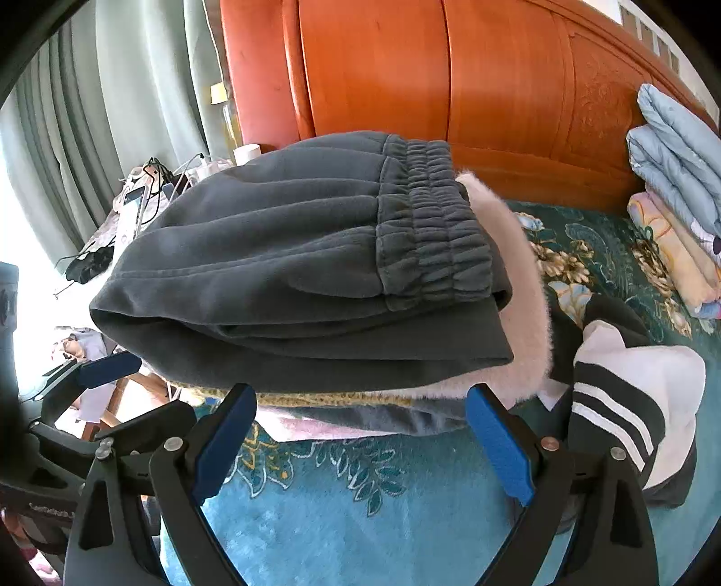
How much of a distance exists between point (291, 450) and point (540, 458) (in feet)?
0.85

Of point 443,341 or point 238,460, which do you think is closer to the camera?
point 443,341

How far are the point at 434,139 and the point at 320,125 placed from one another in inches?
8.79

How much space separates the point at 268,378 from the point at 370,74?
511mm

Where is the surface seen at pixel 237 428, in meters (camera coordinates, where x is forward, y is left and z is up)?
(0.089, 0.045, -0.043)

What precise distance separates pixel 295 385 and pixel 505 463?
0.10 metres

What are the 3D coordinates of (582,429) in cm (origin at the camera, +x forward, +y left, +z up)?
(16.0, -18.8, -10.0)

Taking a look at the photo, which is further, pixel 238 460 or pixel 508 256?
pixel 238 460

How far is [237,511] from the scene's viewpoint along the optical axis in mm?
215

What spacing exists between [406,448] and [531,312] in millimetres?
191

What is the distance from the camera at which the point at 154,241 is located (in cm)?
11.9

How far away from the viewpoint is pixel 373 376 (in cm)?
13.6

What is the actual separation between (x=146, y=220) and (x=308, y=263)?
508 millimetres

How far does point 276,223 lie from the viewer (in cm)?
11.3

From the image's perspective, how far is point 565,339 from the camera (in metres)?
0.30

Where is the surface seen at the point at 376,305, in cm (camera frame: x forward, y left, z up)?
(11.2, -0.7, 0.2)

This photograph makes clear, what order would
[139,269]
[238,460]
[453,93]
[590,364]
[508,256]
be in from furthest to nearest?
[453,93] → [238,460] → [590,364] → [508,256] → [139,269]

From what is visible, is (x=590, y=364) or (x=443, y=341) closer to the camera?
(x=443, y=341)

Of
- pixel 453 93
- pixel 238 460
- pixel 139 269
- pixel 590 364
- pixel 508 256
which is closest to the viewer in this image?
pixel 139 269

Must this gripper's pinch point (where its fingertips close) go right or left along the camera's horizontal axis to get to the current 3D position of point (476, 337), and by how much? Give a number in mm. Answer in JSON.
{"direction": "right", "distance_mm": 53}

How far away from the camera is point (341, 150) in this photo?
14.4 cm

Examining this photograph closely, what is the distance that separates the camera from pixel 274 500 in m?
0.23

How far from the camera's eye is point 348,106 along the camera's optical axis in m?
0.41

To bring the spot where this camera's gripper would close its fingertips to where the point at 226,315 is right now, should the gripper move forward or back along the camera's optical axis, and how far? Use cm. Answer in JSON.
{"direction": "back", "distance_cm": 2.2}

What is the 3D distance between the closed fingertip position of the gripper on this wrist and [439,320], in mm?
48

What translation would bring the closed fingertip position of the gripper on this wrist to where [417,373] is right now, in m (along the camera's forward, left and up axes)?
(0.006, -0.028, 0.005)

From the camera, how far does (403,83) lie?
1.209 feet
